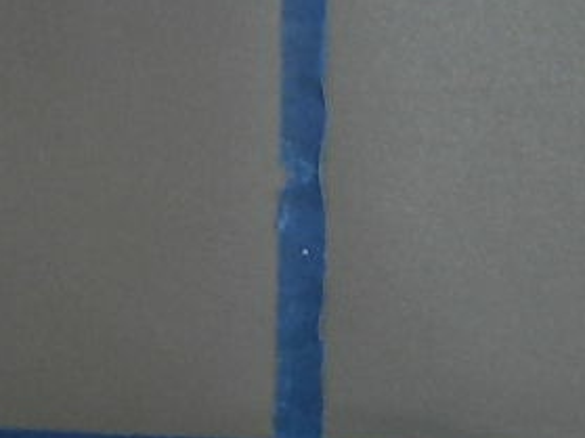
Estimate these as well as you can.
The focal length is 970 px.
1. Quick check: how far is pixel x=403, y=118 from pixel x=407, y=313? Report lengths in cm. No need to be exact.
~4 centimeters.
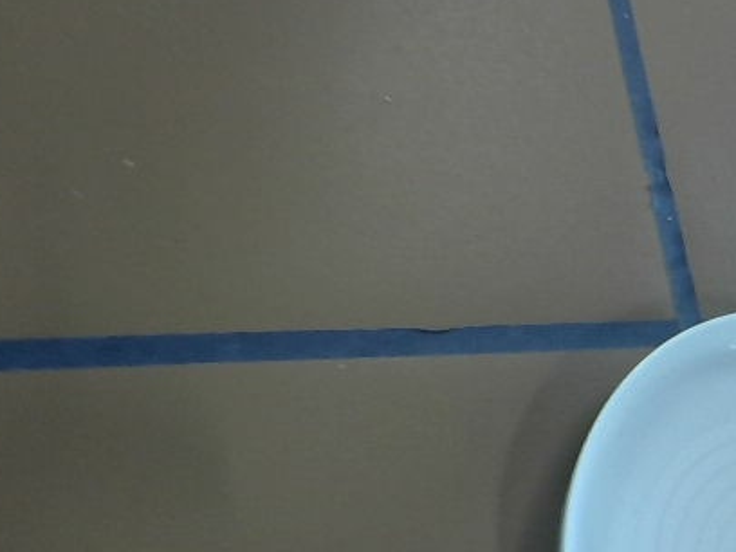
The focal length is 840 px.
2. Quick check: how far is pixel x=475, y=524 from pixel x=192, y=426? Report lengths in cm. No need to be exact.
~10 centimeters.
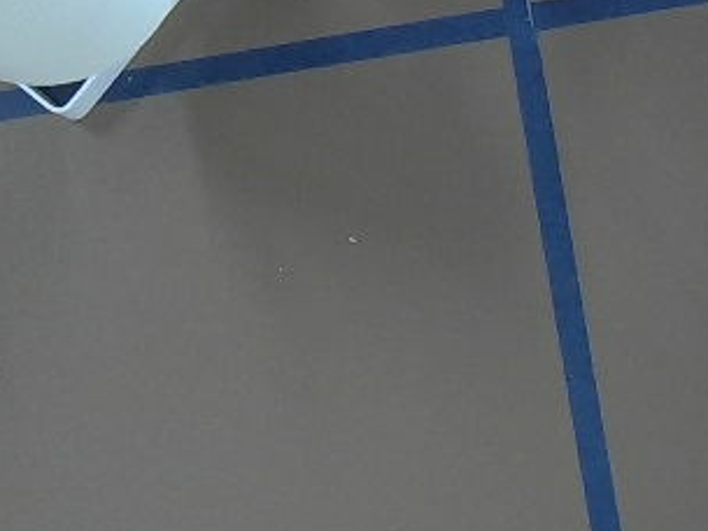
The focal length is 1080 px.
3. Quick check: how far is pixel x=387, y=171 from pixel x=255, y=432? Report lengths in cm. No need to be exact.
~10 centimeters.
